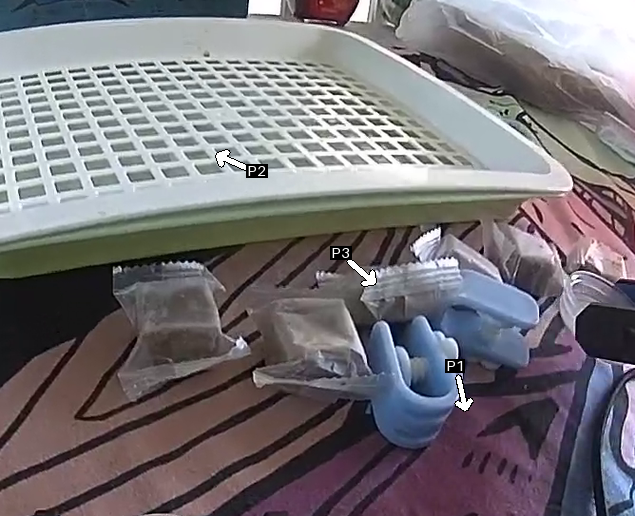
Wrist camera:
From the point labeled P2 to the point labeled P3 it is 12.1cm.
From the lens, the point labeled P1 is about 19.1cm away.
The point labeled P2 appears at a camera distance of 27.4cm.
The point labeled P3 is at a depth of 18.7cm.
